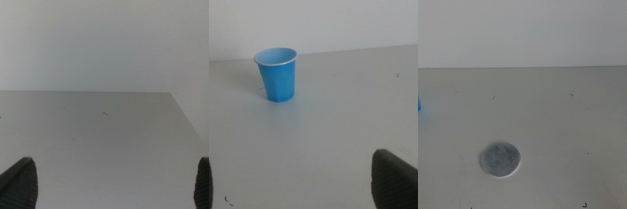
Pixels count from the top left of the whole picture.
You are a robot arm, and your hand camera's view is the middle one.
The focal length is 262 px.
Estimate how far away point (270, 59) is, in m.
0.462
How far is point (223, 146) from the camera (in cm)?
36.9
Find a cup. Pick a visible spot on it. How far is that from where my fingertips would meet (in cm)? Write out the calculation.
Where the fingertips would meet: pixel (296, 168), depth ≈ 11.9 cm
Cup: pixel (276, 73), depth ≈ 41.5 cm
Forward = object depth - fingertip depth = 41.5 - 11.9 = 29.6 cm
Right of the fingertips ≈ -2.3 cm
Down from the fingertips ≈ -7.9 cm
Distance = √(forward² + right² + down²) = √(29.6² + (-2.3)² + (-7.9)²) = 30.7 cm
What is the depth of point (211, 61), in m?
0.646
